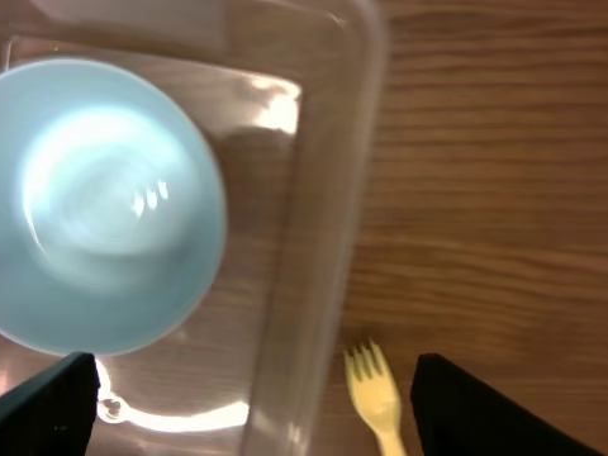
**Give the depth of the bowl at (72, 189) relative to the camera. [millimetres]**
208 millimeters.

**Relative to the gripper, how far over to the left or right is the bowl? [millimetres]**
Left: 90 millimeters.

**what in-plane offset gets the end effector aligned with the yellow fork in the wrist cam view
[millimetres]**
Right: 71 millimeters, then down: 111 millimeters.

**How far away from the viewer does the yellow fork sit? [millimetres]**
237 millimeters.

